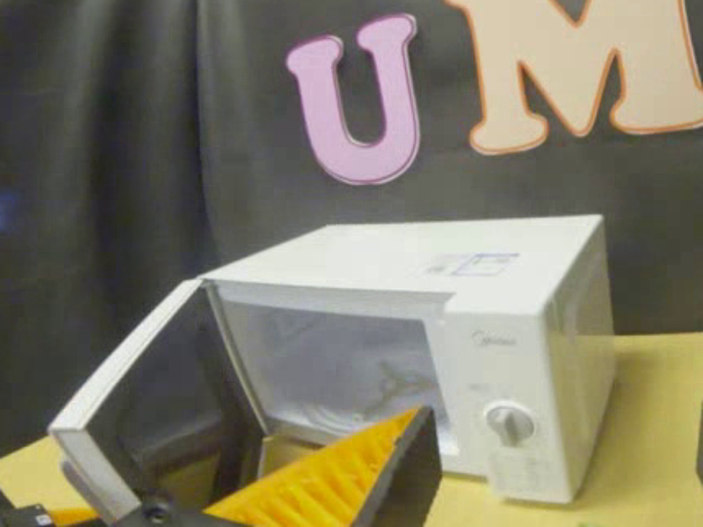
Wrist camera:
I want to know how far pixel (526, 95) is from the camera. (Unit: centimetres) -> 66.5 centimetres
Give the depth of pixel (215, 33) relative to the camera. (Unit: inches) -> 40.9 inches
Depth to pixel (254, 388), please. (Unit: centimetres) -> 62.4 centimetres
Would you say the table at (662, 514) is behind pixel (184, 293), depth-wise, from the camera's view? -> no
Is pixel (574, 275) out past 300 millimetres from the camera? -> yes
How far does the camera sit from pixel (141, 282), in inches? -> 44.6 inches
